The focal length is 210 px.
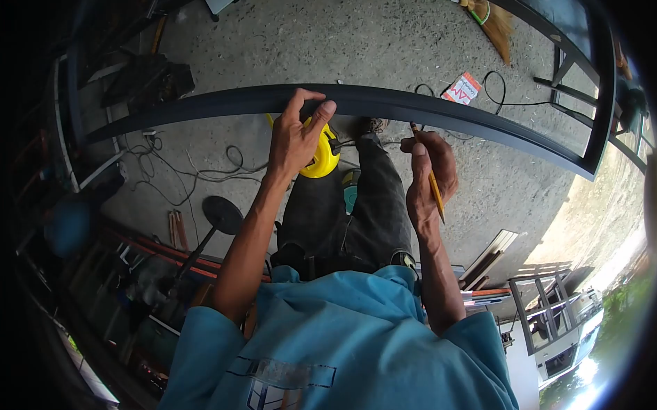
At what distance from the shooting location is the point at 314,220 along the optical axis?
0.467 metres

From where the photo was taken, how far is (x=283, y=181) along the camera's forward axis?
0.907ft

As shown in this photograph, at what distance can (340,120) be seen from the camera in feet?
3.599

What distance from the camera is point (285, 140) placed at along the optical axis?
10.16 inches

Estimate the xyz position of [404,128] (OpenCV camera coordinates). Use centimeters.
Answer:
(39.5, -39.8, 101.4)

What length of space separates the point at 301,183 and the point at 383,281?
352 millimetres

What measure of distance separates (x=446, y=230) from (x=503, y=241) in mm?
614

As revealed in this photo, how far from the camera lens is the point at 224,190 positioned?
1.381 m

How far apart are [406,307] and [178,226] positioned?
215.6 cm

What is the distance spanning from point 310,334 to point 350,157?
1055 mm

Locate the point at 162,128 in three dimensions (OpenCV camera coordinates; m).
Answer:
(-1.219, -0.554, 1.129)

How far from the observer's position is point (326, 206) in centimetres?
52.0

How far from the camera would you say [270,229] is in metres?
0.297

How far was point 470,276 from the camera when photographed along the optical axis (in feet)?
5.270

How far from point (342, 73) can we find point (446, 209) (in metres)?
1.020

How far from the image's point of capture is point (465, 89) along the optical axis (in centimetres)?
80.8

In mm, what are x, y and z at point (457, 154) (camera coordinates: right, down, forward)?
(726, -285, 1019)
